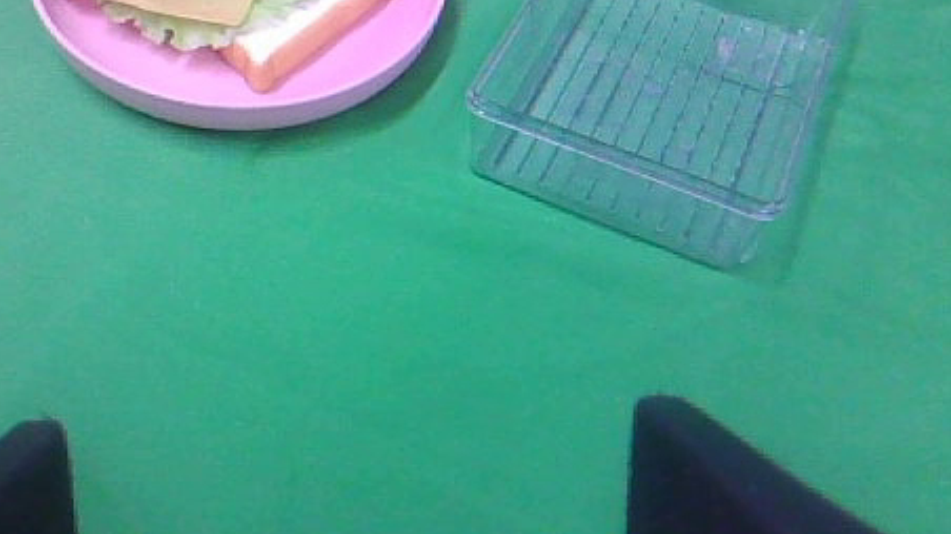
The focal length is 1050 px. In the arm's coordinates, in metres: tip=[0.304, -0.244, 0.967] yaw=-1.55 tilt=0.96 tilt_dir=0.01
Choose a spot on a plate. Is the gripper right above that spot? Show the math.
Plate: at (194, 89)
Spot straight below the gripper: below the image
Offset right in the image ≈ -0.052 m
Offset up in the image ≈ 0.276 m
Image right, in the arm's axes = (cos(yaw), sin(yaw)) = (cos(-1.55), sin(-1.55)) = (0.021, -1.000)
Image up, in the arm's axes = (-sin(yaw), cos(yaw)) = (1.000, 0.021)
Move = offset right * image right + offset up * image up = -0.052 * (0.021, -1.000) + 0.276 * (1.000, 0.021) = (0.275, 0.058) m
Goal = tip + move = (0.304, -0.244) + (0.275, 0.058) = (0.579, -0.186) m
Distance to move = sqrt(0.275^2 + 0.058^2) = 0.281 m
Lined up (within 0.02 m)? 0.281 >= 0.02, so no
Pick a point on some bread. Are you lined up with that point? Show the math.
Bread: at (264, 55)
Spot straight below the gripper: below the image
Offset right in the image ≈ -0.020 m
Offset up in the image ≈ 0.284 m
Image right, in the arm's axes = (cos(yaw), sin(yaw)) = (cos(-1.55), sin(-1.55)) = (0.021, -1.000)
Image up, in the arm's axes = (-sin(yaw), cos(yaw)) = (1.000, 0.021)
Move = offset right * image right + offset up * image up = -0.020 * (0.021, -1.000) + 0.284 * (1.000, 0.021) = (0.284, 0.026) m
Goal = tip + move = (0.304, -0.244) + (0.284, 0.026) = (0.588, -0.218) m
Distance to move = sqrt(0.284^2 + 0.026^2) = 0.285 m
Lined up (within 0.02 m)? 0.285 >= 0.02, so no
